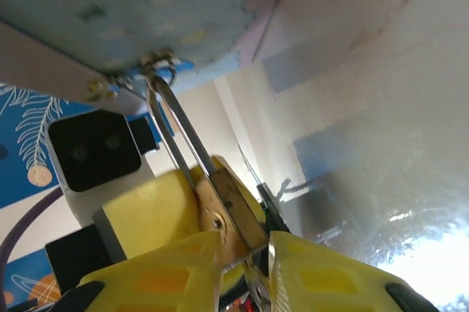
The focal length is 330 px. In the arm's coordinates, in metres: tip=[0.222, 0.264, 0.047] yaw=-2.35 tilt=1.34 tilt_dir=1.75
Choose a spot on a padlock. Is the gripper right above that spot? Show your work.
Padlock: pixel (227, 209)
Spot straight below the gripper: (243, 247)
Offset right in the image: about -0.011 m
Offset up in the image: about 0.001 m
Image right, in the arm's axes = (cos(yaw), sin(yaw)) = (cos(-2.35), sin(-2.35)) = (-0.703, -0.711)
Image up, in the arm's axes = (-sin(yaw), cos(yaw)) = (0.711, -0.703)
Move = offset right * image right + offset up * image up = -0.011 * (-0.703, -0.711) + 0.001 * (0.711, -0.703) = (0.008, 0.007) m
New position = tip + move = (0.222, 0.264) + (0.008, 0.007) = (0.230, 0.271) m
Distance to move = sqrt(0.008^2 + 0.007^2) = 0.011 m
Lined up (within 0.02 m)? 0.011 < 0.02, so yes
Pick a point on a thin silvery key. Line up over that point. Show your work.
Thin silvery key: pixel (257, 290)
Spot straight below the gripper: (243, 247)
Offset right in the image: about 0.016 m
Offset up in the image: about -0.009 m
Image right, in the arm's axes = (cos(yaw), sin(yaw)) = (cos(-2.35), sin(-2.35)) = (-0.703, -0.711)
Image up, in the arm's axes = (-sin(yaw), cos(yaw)) = (0.711, -0.703)
Move = offset right * image right + offset up * image up = 0.016 * (-0.703, -0.711) + (-0.009) * (0.711, -0.703) = (-0.018, -0.005) m
New position = tip + move = (0.222, 0.264) + (-0.018, -0.005) = (0.204, 0.259) m
Distance to move = sqrt((-0.018)^2 + (-0.005)^2) = 0.019 m
Lined up before the move (within 0.02 m)? 0.019 < 0.02, so yes
